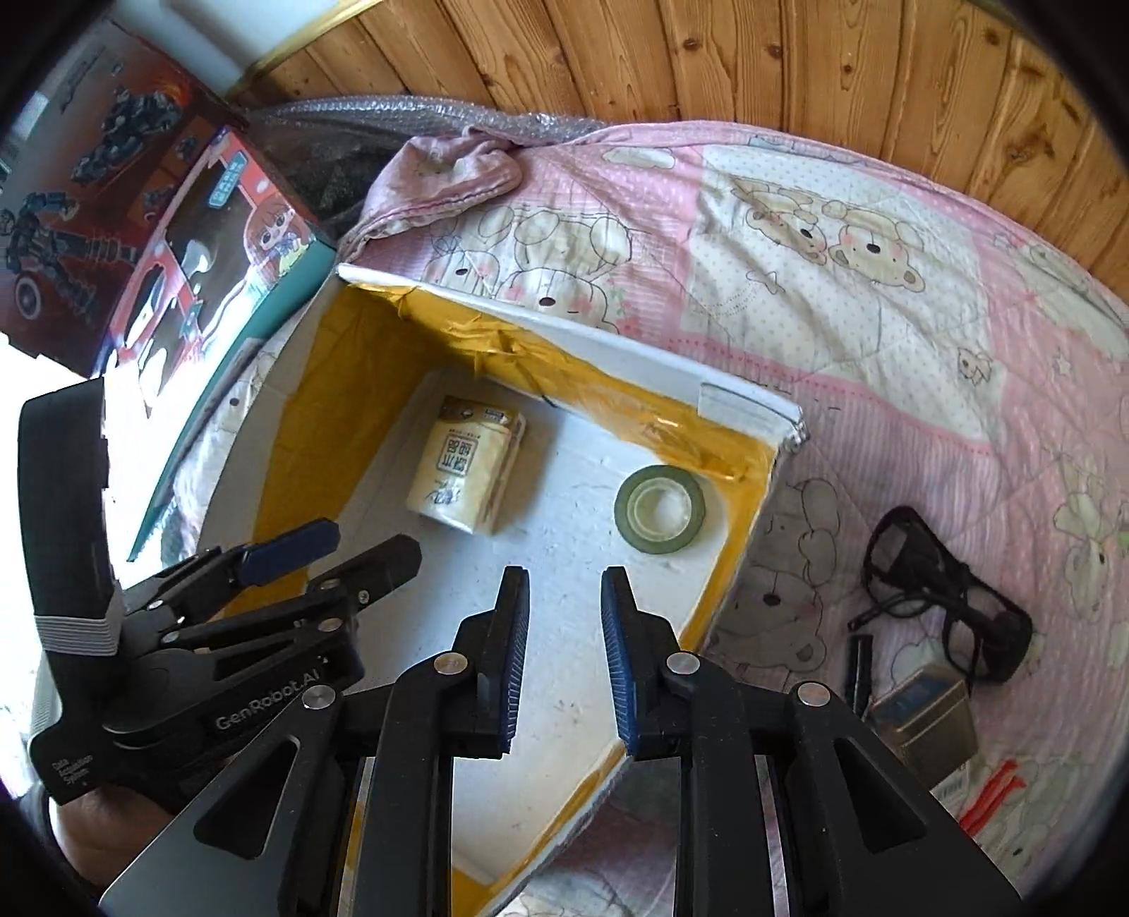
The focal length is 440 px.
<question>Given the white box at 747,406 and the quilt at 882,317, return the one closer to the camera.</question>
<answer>The white box</answer>
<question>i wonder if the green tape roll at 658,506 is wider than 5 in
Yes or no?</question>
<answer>No</answer>
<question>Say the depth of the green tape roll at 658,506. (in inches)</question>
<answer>~8.9 in</answer>
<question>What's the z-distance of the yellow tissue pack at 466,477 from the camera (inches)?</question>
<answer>~9.5 in</answer>
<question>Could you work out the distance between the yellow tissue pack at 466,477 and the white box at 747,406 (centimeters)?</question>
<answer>~16.3 cm</answer>
